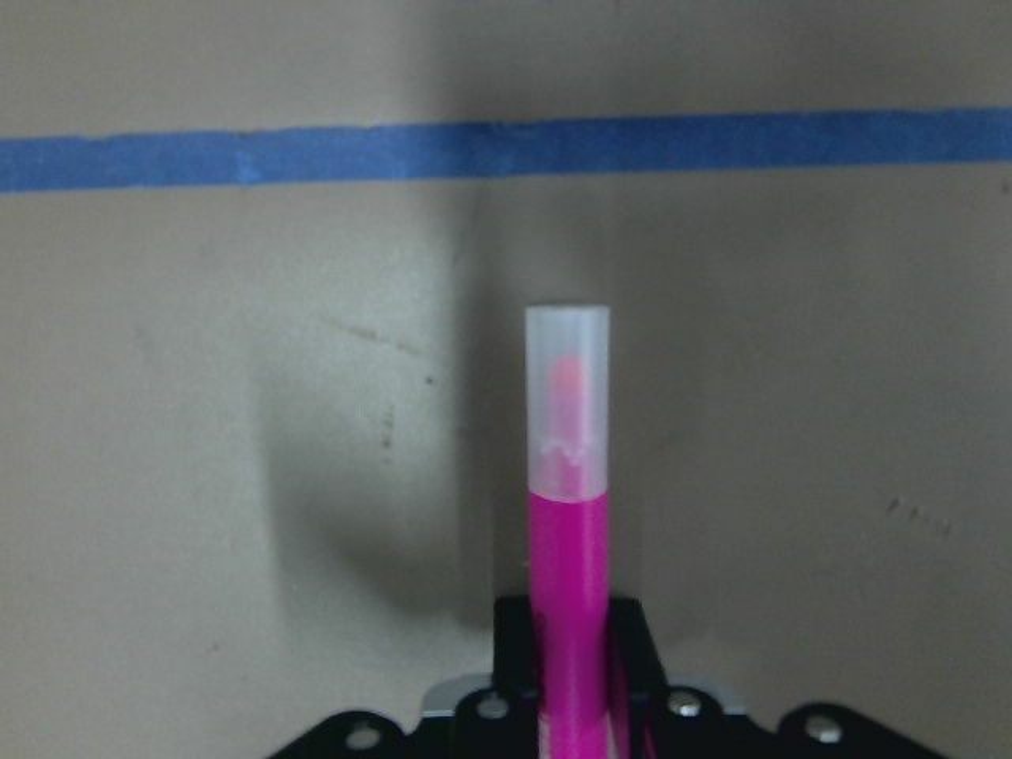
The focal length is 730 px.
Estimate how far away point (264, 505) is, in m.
0.15
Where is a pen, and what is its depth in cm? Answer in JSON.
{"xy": [566, 336], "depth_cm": 13.3}
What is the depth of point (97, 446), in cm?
14.7
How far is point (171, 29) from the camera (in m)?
0.13
